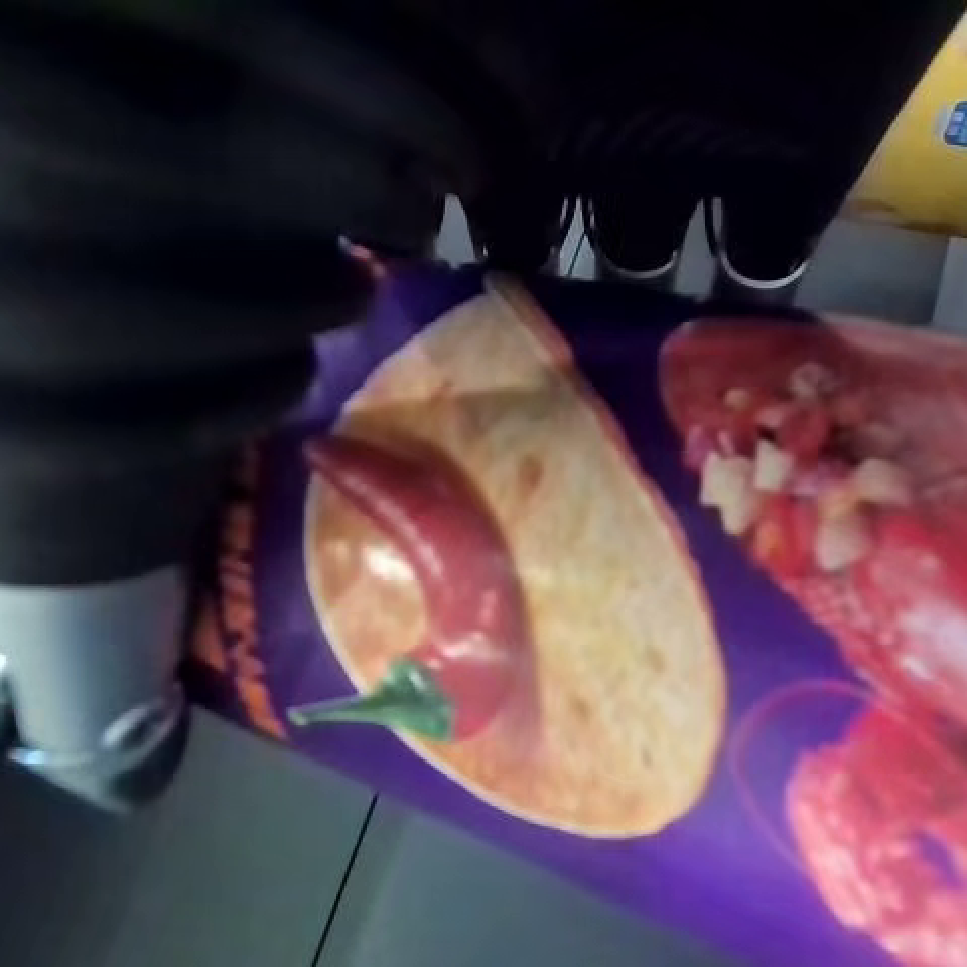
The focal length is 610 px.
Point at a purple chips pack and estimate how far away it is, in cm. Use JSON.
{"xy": [762, 603], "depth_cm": 6.0}
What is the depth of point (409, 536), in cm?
6.9
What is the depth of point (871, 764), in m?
0.056
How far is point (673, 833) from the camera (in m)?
0.064
